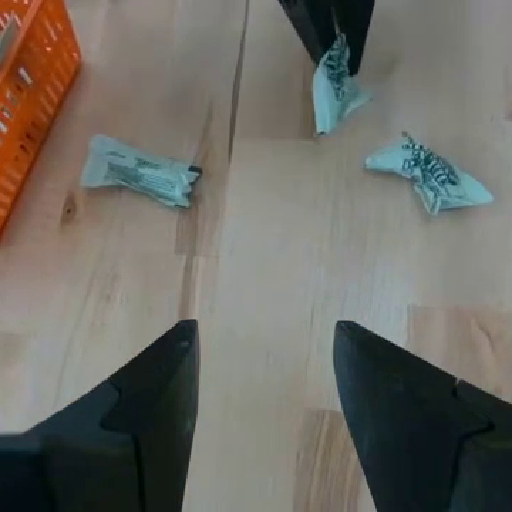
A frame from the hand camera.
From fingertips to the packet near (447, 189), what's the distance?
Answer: The gap between the jaw tips and the packet near (447, 189) is about 139 mm.
